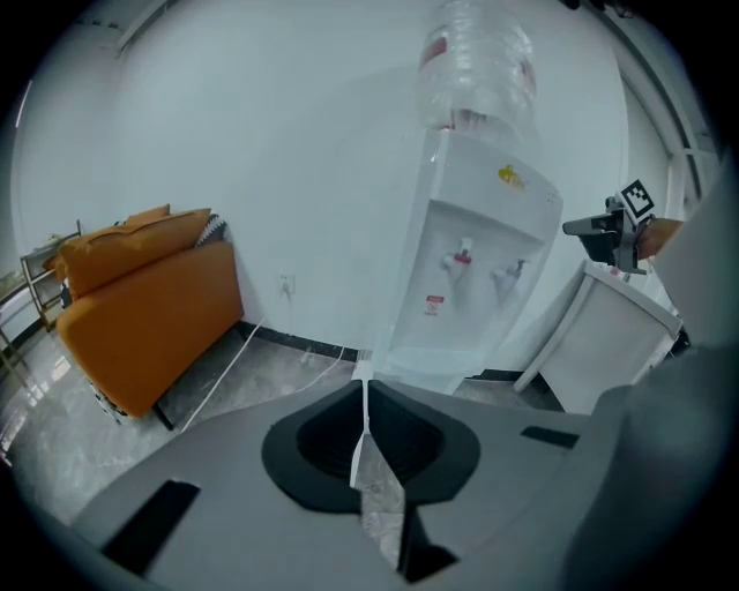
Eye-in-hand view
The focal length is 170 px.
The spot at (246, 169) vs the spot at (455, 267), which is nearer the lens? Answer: the spot at (455, 267)
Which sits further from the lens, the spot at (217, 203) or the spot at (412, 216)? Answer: the spot at (217, 203)
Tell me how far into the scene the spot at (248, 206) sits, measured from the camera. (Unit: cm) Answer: approximately 55.1 centimetres
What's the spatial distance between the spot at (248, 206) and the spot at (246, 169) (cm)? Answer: approximately 14.2 centimetres
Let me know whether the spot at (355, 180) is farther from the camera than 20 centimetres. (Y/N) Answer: Y
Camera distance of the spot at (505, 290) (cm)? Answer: approximately 29.1 centimetres
